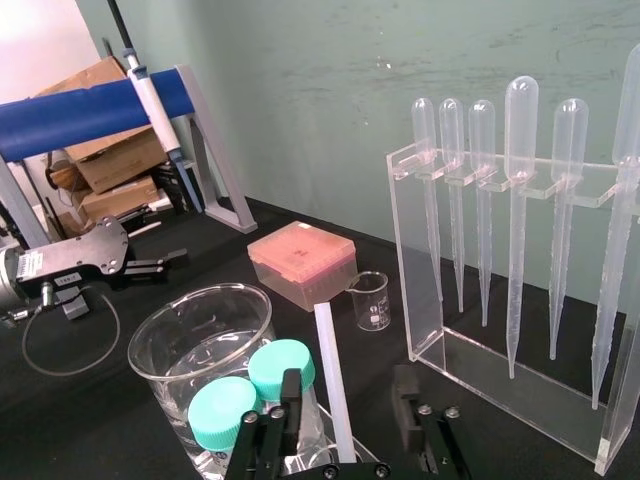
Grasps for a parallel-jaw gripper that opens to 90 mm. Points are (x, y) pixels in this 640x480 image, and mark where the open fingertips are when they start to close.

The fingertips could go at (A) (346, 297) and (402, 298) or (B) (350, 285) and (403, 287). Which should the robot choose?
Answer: A

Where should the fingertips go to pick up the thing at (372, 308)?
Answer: [[340, 309], [400, 300]]

